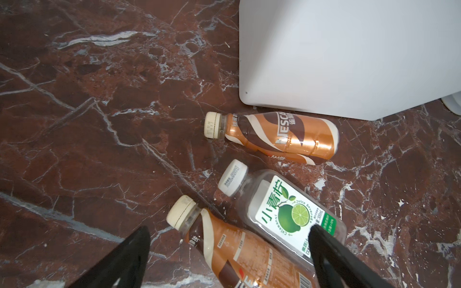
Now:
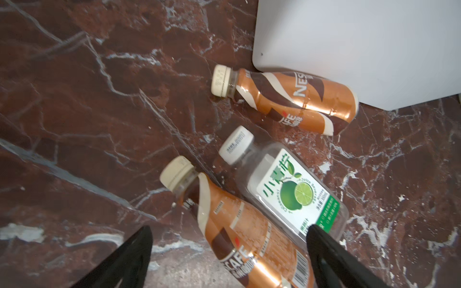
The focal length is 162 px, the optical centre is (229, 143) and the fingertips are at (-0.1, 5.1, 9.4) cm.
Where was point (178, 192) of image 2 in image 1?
[184, 230]
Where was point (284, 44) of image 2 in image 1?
[264, 85]
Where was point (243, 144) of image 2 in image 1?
[238, 177]
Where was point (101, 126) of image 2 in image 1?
[111, 177]
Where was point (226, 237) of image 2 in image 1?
[231, 269]
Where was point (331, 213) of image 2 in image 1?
[329, 230]
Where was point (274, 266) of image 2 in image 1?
out of view
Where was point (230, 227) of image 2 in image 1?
[234, 259]
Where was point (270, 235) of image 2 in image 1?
[272, 261]
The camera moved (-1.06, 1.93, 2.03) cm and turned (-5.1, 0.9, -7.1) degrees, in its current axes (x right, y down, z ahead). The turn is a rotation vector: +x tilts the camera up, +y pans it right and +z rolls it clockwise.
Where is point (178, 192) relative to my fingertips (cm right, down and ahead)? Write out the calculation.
Match in image 1: (184, 230)
Lens distortion: small, but non-square pixels can throw off triangulation
Estimated depth ≈ 15.0 cm
Right of the camera ≈ -4.8 cm
Down from the camera ≈ 4.3 cm
From the fingertips = (right, down, depth) − fingertips = (-4.8, 4.3, 15.0) − (-0.1, 5.1, 9.4) = (-4.7, -0.8, 5.6) cm
Would closing now pinch that exact spot? no
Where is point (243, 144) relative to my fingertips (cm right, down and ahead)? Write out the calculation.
Match in image 1: (238, 177)
Lens distortion: small, but non-square pixels can throw off triangulation
Estimated depth ≈ 16.3 cm
Right of the camera = (x − centre x) × depth / focal length = (243 − 229) × 16.3 / 162 = 1.4 cm
Down from the camera = (y − centre y) × depth / focal length = (144 − 143) × 16.3 / 162 = 0.1 cm
From the fingertips = (right, down, depth) − fingertips = (1.4, 0.1, 16.3) − (-0.1, 5.1, 9.4) = (1.5, -5.0, 6.9) cm
Would closing now pinch that exact spot? no
